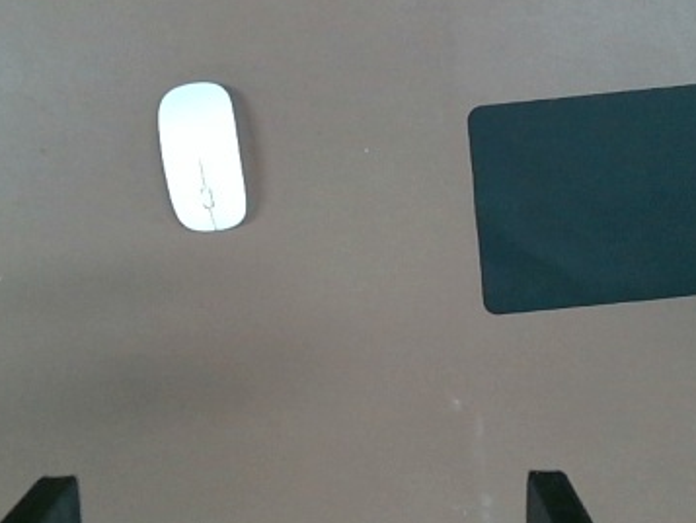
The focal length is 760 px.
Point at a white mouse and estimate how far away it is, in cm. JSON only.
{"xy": [199, 143], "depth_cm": 58.0}
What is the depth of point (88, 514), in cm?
62.5
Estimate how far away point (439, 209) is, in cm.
58.6
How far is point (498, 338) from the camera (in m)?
0.598
